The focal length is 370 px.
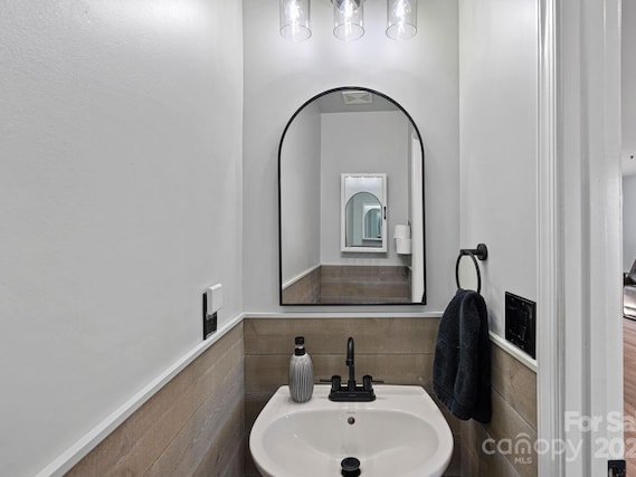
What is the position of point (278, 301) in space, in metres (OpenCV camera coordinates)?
(-0.16, 0.25, 1.47)

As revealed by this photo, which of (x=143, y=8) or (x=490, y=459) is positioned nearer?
(x=143, y=8)

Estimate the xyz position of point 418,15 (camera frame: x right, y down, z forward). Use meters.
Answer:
(0.40, -0.89, 1.45)

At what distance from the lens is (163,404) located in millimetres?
824

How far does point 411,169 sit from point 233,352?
980 millimetres

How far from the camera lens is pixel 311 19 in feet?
4.85

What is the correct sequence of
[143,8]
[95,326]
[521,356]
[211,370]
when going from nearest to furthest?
[95,326], [143,8], [521,356], [211,370]

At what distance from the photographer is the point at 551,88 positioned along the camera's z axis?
31.7 inches

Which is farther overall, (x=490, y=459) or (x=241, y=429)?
(x=241, y=429)

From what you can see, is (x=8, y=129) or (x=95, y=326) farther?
(x=95, y=326)

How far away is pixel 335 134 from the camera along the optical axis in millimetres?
1506

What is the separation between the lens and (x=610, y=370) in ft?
2.51

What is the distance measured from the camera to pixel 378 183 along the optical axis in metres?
1.49

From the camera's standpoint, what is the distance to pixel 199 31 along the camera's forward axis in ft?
3.40

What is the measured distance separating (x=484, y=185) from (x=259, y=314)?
37.2 inches

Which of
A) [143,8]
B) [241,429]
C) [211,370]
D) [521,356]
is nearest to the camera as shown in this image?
[143,8]

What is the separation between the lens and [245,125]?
147 cm

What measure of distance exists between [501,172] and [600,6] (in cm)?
43

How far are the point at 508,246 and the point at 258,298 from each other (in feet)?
3.01

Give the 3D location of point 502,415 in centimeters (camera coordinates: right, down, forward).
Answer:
(53, 51, 105)

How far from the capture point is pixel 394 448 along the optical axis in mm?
1217

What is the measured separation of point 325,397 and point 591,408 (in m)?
0.83

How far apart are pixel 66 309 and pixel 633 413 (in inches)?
144
